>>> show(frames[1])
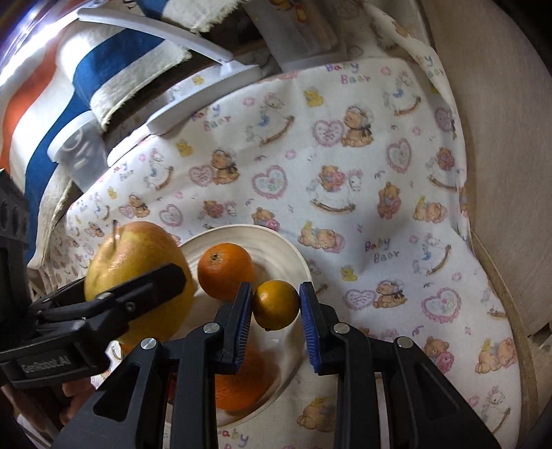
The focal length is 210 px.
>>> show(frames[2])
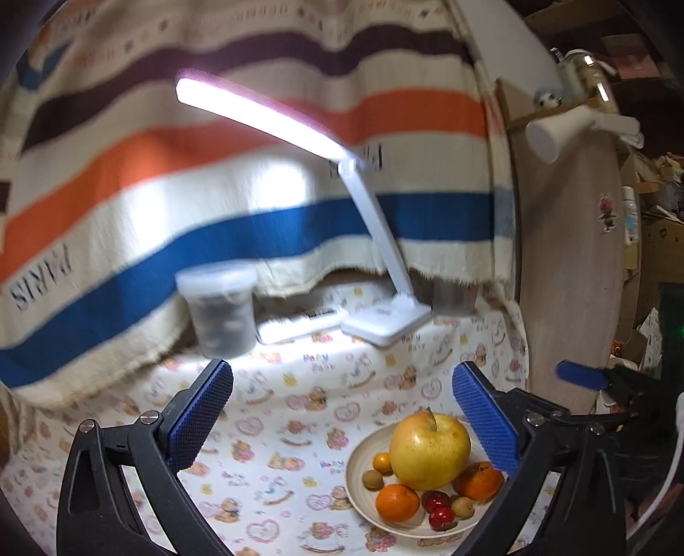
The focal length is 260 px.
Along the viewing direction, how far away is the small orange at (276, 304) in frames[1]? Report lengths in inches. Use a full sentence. The photo places the small orange at (276, 304) in frames[1] at a depth of 4.2 inches.
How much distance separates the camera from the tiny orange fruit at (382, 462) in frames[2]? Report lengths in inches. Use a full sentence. The range from the camera to the tiny orange fruit at (382, 462) in frames[2] is 10.1 inches.
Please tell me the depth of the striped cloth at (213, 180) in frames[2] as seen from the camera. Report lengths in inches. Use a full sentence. The camera sees the striped cloth at (213, 180) in frames[2] at a depth of 11.8 inches.
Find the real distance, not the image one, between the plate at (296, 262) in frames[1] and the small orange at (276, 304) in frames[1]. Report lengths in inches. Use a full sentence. Going straight from the plate at (296, 262) in frames[1] to the small orange at (276, 304) in frames[1] covers 2.3 inches.
